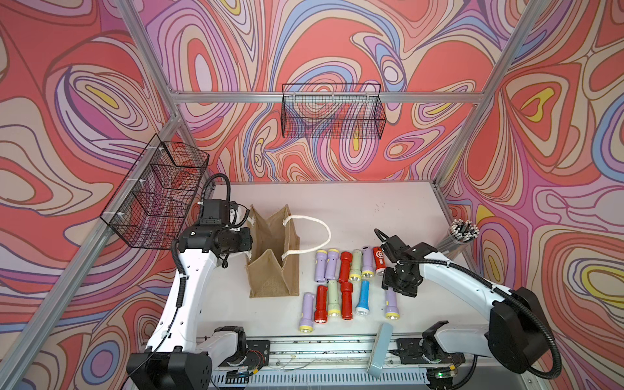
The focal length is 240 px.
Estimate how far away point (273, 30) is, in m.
0.773
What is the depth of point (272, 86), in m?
0.908
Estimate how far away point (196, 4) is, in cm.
71.5
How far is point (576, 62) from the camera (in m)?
0.600
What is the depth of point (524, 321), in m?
0.461
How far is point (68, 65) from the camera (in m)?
0.543
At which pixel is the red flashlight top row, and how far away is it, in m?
(346, 257), 0.925 m
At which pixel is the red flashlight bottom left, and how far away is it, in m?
(320, 317), 0.796 m
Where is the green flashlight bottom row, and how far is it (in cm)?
(333, 288), 85.1 cm
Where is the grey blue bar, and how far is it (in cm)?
(383, 339), 73.2 cm
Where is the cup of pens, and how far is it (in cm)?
(463, 230), 86.4 cm
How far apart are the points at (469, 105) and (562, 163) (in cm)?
42.0
